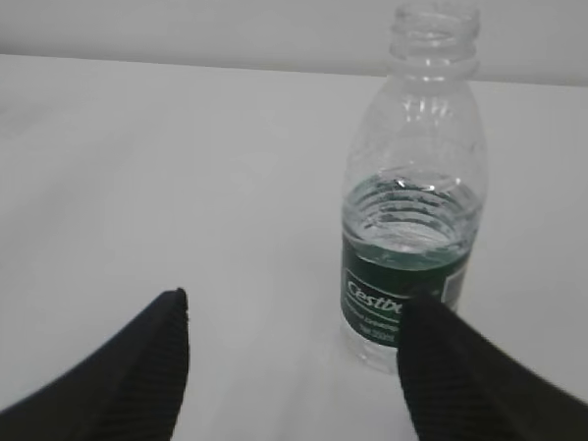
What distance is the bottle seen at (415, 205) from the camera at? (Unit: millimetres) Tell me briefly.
The bottle seen at (415, 205) appears at a camera distance of 189 millimetres.
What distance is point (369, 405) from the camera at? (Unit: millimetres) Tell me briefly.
Point (369, 405) appears at a camera distance of 238 millimetres.
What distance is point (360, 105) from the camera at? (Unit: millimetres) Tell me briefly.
Point (360, 105) appears at a camera distance of 485 millimetres.
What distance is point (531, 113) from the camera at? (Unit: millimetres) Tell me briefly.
Point (531, 113) appears at a camera distance of 447 millimetres.
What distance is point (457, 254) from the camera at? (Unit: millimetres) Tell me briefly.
Point (457, 254) appears at a camera distance of 200 millimetres.
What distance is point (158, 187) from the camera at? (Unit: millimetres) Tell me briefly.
Point (158, 187) appears at a camera distance of 399 millimetres.
